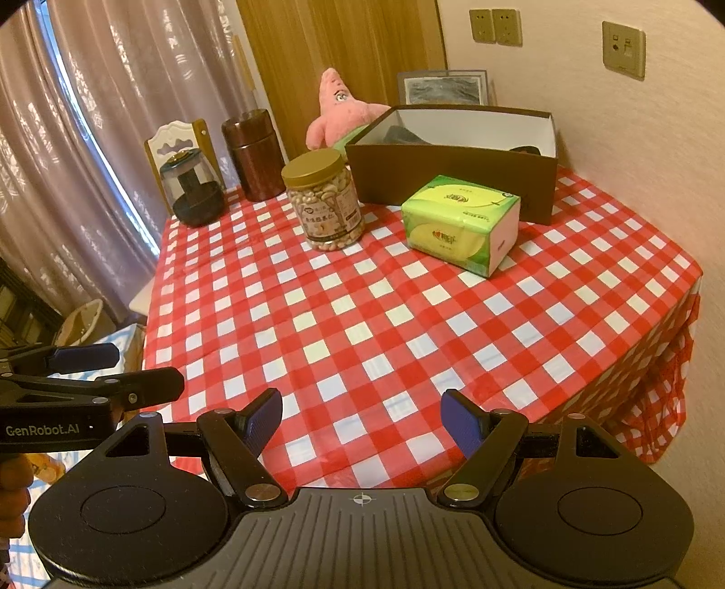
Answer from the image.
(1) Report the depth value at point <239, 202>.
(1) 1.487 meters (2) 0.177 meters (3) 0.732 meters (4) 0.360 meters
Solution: 3
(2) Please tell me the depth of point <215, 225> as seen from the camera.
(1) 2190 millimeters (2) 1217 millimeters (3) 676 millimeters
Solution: 3
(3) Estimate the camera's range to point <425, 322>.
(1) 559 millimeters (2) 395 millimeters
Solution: 2
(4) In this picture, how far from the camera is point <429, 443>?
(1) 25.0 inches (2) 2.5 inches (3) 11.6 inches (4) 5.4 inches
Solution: 3
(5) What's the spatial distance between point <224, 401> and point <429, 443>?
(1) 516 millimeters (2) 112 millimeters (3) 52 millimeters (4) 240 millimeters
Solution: 4
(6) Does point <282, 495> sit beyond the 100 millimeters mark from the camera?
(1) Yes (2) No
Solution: 2
